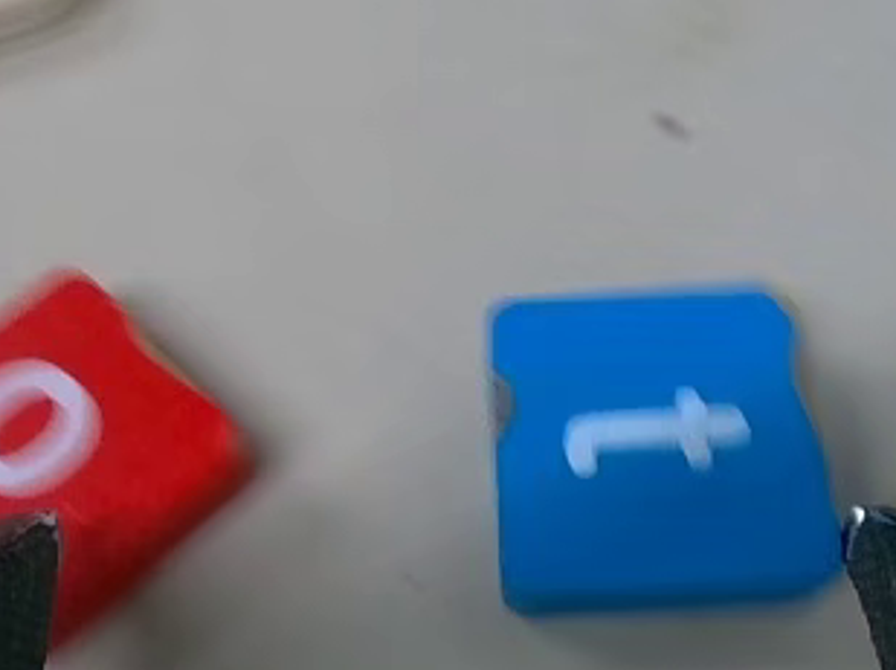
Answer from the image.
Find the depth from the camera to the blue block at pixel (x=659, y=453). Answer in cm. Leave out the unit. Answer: 11.0
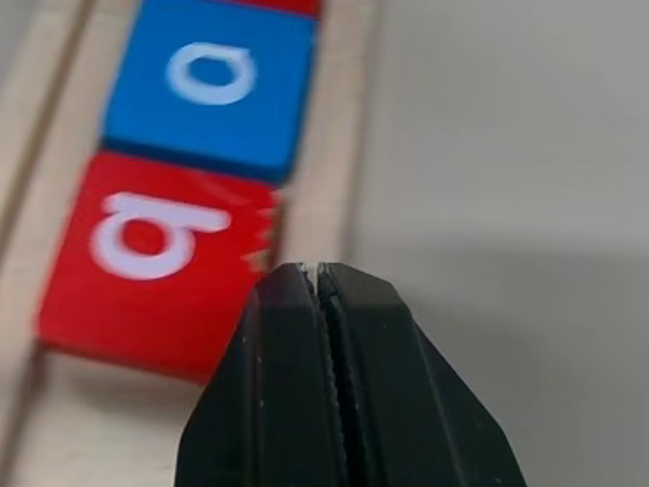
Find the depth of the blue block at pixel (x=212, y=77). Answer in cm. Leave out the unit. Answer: 11.2
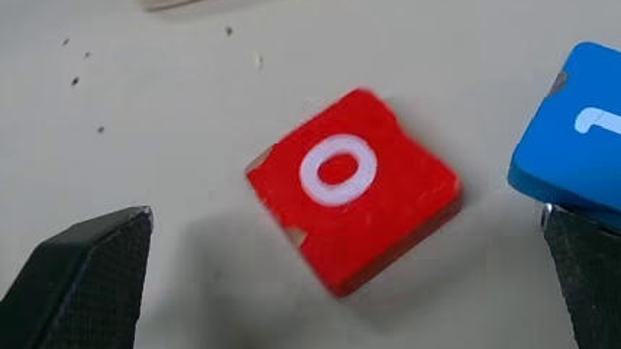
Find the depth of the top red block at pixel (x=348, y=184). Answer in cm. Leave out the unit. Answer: 11.4
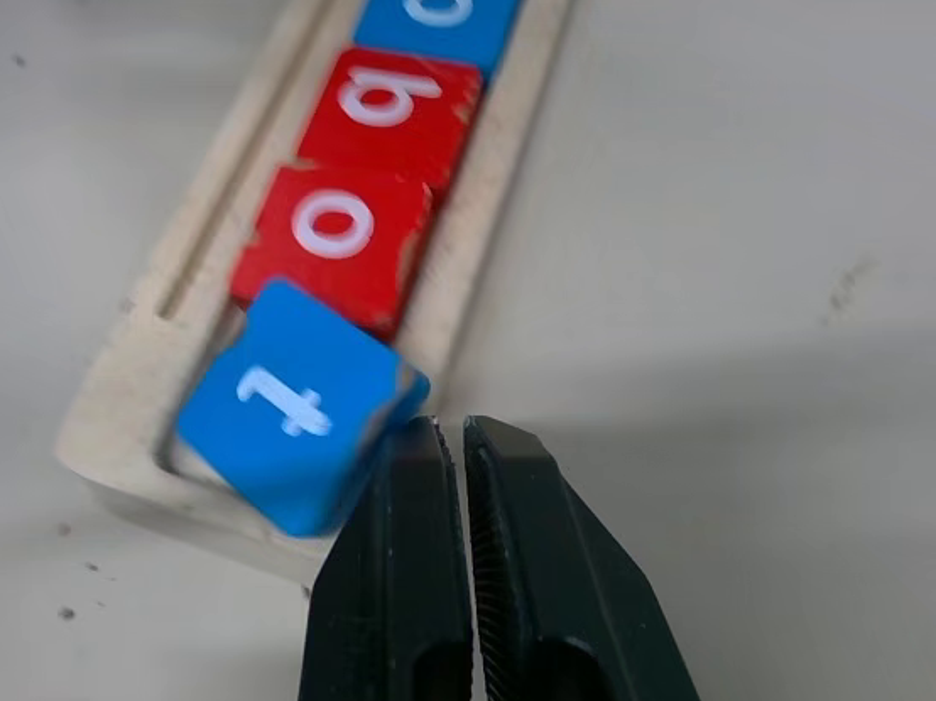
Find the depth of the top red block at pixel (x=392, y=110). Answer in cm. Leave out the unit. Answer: 13.0
